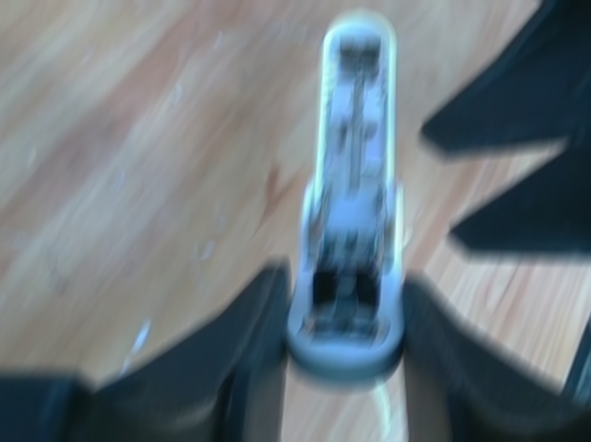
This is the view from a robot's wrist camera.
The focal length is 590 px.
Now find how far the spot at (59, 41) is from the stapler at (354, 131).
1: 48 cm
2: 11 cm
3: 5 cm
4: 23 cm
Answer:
2
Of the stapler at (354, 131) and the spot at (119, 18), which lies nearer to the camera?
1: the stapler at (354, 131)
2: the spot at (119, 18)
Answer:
1
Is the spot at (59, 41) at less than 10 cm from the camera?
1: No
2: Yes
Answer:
1
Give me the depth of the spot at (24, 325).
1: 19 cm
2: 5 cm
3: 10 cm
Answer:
1
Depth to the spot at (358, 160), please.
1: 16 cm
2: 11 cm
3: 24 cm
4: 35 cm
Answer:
1
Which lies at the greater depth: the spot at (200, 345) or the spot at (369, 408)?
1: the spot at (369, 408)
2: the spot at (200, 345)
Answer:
2
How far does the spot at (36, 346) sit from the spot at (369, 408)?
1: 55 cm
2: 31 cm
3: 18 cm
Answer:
3
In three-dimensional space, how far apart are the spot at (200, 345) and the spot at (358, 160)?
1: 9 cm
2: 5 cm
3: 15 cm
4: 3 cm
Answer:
1
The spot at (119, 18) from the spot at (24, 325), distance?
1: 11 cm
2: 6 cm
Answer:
1
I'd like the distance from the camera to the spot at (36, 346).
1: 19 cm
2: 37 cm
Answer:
1
